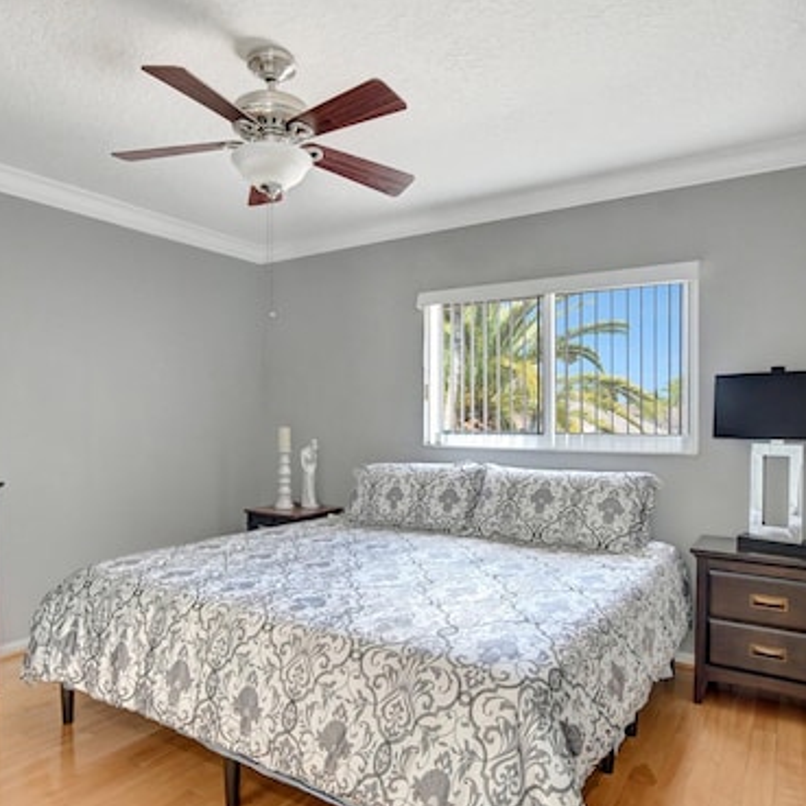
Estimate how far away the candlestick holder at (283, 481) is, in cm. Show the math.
Edge pixels: (288, 452), (283, 510)
True size ≈ 39.4 cm
Size in the image = √((288 − 283)² + (510 − 452)²) = 58 px
Focal length ≈ 640 px
Depth = focal length × true size / size in the image = 640 × 39.4 / 58 = 434.8 cm
